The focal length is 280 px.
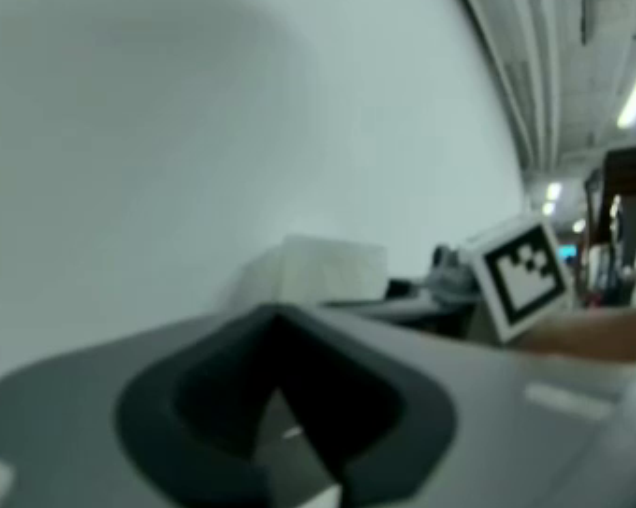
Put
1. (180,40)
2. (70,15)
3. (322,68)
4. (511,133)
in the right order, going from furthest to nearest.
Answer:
1. (511,133)
2. (322,68)
3. (180,40)
4. (70,15)

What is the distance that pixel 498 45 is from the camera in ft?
4.991

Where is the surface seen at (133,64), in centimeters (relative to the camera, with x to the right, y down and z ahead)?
(-13.0, -12.7, 14.1)

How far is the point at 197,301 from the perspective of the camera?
216mm

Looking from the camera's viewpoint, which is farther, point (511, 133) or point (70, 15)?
point (511, 133)

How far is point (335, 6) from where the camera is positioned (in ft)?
0.988

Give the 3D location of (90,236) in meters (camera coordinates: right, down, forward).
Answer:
(-0.144, -0.003, 0.149)

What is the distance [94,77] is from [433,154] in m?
0.634

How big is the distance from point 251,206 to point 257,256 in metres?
0.046

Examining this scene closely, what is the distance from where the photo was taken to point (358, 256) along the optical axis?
21.2 cm

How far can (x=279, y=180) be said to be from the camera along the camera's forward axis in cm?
26.2

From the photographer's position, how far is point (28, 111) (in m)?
0.101

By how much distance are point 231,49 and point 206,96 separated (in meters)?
0.057

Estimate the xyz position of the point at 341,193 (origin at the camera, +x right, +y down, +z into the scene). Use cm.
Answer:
(2.9, -7.2, 34.0)

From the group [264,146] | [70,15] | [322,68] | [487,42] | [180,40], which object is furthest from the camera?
[487,42]

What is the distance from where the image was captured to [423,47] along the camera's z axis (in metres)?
0.568

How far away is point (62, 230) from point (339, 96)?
0.328m

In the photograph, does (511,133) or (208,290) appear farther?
(511,133)

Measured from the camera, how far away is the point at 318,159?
30.1cm

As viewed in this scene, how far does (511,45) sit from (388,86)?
2056 mm

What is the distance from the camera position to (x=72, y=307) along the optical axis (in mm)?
147

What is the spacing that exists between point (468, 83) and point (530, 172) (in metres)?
4.333

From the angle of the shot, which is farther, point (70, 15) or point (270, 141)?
point (270, 141)
